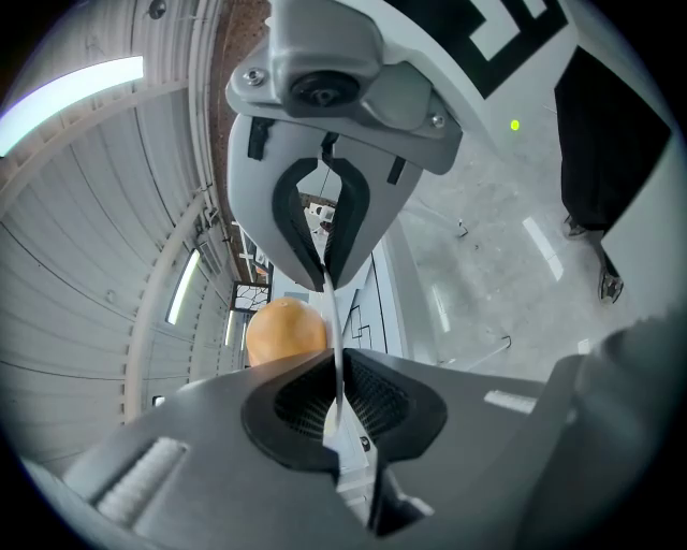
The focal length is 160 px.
Depth of the spot at x=196, y=291 minus depth of the spot at x=443, y=279?
=> Around 172.5 cm.
From the camera, how far is the spot at pixel x=284, y=331?
=> Around 9.6 cm.
Where along the depth axis is the spot at x=412, y=139, counting from the camera?
=> Around 7.1 cm.
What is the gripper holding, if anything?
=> A thin, whitish, edge-on object
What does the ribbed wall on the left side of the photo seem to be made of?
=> It seems to be made of white-painted sheet metal.
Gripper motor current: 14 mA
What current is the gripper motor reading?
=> The gripper motor current reads 14 mA.
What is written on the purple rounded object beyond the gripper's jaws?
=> The rounded object beyond the jaws is orange, not purple, and no writing can be seen on it.
Please report the distance between the lens and the spot at pixel x=339, y=376.
=> Around 7.9 cm.
